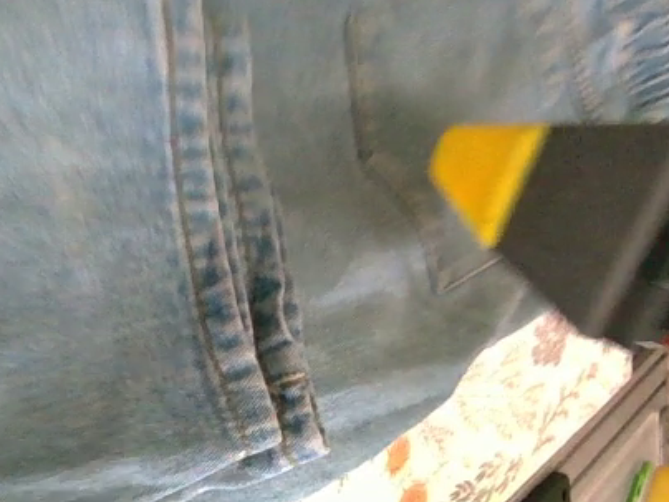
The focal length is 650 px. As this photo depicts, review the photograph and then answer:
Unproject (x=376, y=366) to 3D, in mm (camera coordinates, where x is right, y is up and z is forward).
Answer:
(17, -48, 267)

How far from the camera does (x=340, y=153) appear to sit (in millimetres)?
274

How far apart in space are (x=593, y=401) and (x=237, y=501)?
393 mm

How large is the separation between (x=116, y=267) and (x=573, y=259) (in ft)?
0.449

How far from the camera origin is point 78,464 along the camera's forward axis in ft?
0.618

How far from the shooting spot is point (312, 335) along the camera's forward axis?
0.249 metres

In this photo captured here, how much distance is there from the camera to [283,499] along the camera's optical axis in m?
0.258

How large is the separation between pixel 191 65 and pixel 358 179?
8.8 centimetres

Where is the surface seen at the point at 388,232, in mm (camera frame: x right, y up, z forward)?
(22, 8, 276)

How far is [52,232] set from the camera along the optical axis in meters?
0.193

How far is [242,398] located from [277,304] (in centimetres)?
3.8

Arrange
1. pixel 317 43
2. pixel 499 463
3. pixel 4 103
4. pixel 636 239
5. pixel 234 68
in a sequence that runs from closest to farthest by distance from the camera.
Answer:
pixel 636 239 < pixel 4 103 < pixel 234 68 < pixel 317 43 < pixel 499 463

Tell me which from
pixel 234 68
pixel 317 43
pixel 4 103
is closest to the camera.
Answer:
pixel 4 103

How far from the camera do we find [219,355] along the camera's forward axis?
8.47 inches

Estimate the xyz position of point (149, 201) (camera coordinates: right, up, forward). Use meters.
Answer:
(-0.061, 0.016, 0.211)

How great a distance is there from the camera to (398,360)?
274 mm

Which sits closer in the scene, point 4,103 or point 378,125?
point 4,103

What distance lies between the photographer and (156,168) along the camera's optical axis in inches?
8.38

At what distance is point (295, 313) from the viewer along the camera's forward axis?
0.799 feet

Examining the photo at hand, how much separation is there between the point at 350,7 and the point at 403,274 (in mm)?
120

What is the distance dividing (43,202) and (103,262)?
1.02 inches

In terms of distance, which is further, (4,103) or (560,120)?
(560,120)

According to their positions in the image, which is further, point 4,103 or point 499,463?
point 499,463
